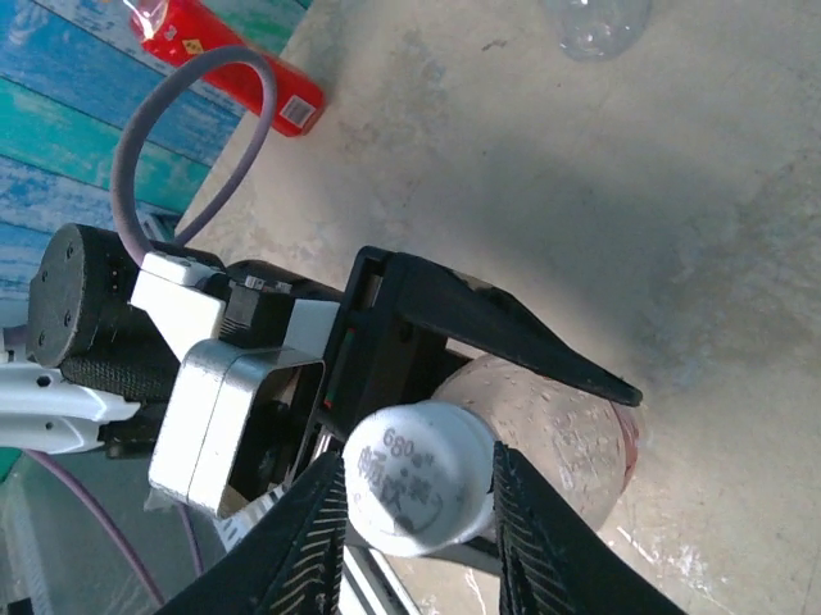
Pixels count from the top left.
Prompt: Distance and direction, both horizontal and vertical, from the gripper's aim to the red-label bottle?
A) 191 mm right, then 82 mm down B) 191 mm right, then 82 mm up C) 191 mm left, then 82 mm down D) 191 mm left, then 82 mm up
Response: D) 191 mm left, then 82 mm up

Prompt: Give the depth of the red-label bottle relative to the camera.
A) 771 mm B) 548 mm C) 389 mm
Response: C) 389 mm

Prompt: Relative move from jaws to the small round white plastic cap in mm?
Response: 0 mm right, then 2 mm up, then 3 mm forward

